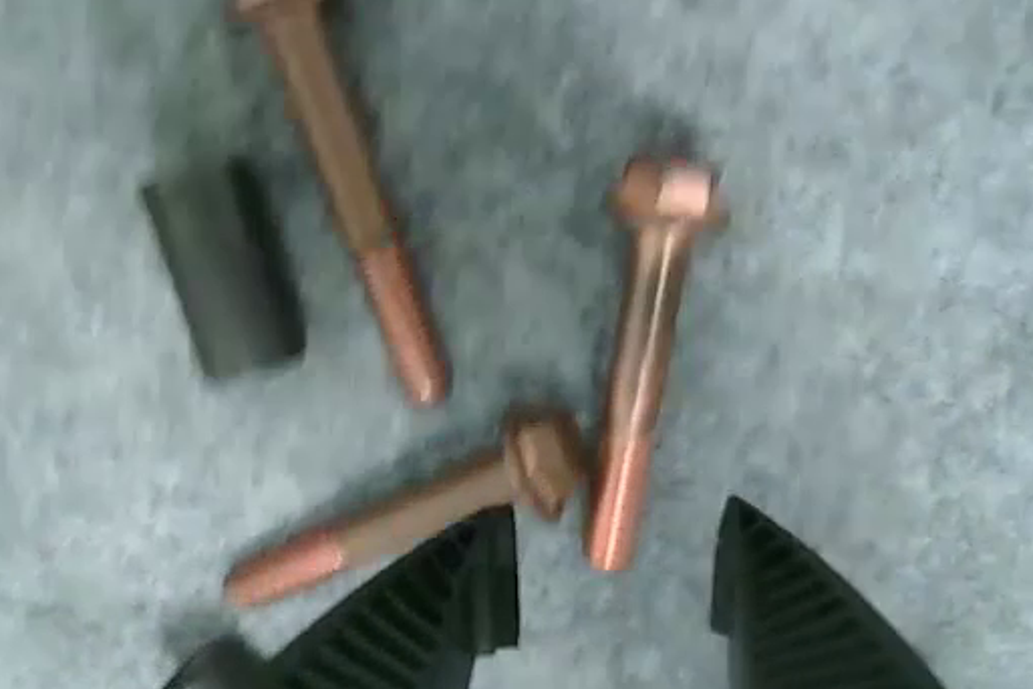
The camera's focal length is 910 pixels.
Determine the physical width of the black sleeve. Answer in cm. The breadth of the black sleeve is about 1.9 cm.
Tell me how far into the scene the black sleeve sits, measured from the camera. Answer in cm. The camera's distance to the black sleeve comes out to 14.4 cm.
Please, the length of the black sleeve in cm? At full length, the black sleeve measures close to 3.3 cm.
